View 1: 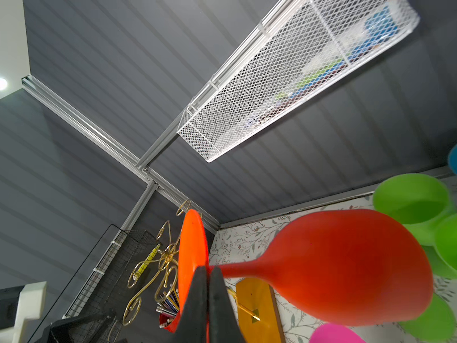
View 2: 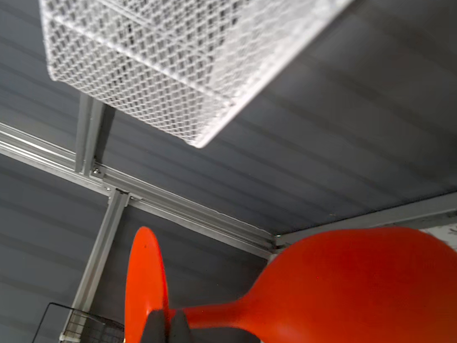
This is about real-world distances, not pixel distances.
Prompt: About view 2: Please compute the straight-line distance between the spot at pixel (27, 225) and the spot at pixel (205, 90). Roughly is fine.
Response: 52 cm

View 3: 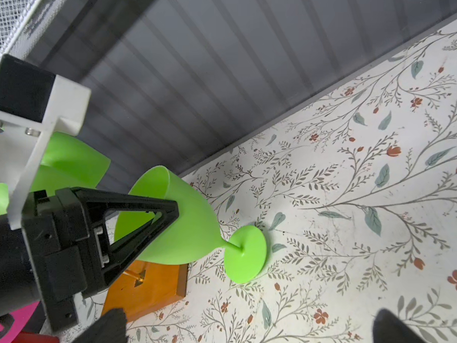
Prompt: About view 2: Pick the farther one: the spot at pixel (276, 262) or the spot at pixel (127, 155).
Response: the spot at pixel (127, 155)

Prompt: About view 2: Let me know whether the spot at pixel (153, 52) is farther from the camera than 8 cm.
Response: yes

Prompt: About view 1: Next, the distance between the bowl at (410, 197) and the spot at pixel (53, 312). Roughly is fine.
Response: 87 cm

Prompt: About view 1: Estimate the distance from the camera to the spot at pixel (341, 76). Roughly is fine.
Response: 28 cm

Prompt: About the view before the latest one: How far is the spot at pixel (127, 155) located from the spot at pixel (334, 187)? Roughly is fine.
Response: 35 cm

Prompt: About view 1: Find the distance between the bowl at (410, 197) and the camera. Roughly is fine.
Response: 34 cm

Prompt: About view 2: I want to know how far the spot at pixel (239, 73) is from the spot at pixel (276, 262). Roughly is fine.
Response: 8 cm

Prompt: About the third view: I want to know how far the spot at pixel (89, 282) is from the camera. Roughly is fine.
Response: 18 cm

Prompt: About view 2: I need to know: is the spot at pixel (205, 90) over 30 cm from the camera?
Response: no

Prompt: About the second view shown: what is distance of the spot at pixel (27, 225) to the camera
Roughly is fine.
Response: 48 cm

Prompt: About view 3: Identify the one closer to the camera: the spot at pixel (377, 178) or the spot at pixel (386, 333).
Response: the spot at pixel (386, 333)

